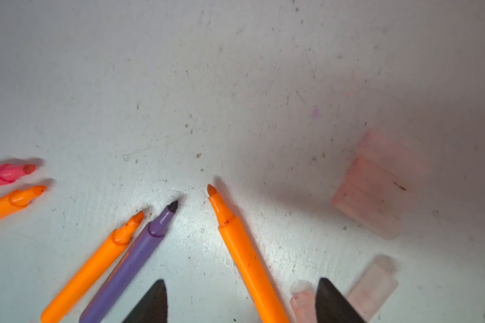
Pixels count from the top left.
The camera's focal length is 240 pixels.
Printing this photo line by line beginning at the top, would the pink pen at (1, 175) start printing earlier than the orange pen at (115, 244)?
yes
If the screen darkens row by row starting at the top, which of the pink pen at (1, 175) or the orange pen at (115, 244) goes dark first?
the pink pen
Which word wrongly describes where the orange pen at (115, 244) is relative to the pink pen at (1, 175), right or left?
left
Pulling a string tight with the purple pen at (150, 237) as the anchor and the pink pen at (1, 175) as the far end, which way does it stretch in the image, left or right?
left
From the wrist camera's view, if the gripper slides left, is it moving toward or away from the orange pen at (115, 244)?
toward
